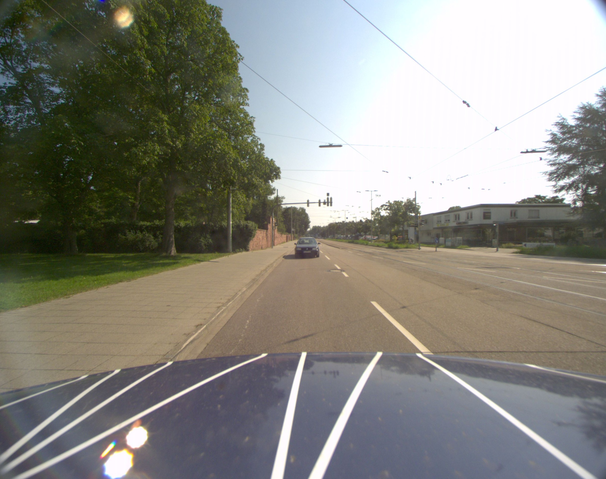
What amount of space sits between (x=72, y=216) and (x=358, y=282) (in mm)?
15818

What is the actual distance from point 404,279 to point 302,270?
4289 mm

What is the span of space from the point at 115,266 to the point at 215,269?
476 cm

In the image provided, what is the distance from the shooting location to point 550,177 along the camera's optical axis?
2908 centimetres

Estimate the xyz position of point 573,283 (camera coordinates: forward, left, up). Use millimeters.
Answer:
(7410, -9086, -1486)

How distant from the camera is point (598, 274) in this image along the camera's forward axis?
9108 millimetres

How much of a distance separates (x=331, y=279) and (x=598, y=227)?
132 feet

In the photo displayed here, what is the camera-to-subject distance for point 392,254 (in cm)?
1919

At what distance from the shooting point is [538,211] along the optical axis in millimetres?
36188

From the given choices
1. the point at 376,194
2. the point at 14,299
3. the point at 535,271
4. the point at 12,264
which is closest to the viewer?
the point at 14,299

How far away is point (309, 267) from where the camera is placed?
11.5 m

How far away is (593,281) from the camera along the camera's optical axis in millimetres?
7816

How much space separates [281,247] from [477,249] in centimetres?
2452

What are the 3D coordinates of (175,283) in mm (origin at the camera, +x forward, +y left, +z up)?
(7147, 4067, -1407)

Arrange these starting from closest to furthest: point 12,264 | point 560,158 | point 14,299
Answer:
1. point 14,299
2. point 12,264
3. point 560,158

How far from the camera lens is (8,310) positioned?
4421 millimetres

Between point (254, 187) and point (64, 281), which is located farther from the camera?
point (254, 187)

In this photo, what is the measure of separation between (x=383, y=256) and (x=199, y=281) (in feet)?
45.5

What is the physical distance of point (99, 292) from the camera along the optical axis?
235 inches

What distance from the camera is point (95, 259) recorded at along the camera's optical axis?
12689 millimetres

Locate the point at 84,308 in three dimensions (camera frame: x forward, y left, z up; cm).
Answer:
(472, 460, -146)

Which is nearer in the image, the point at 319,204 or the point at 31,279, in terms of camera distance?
the point at 31,279

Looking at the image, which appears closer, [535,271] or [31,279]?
[31,279]
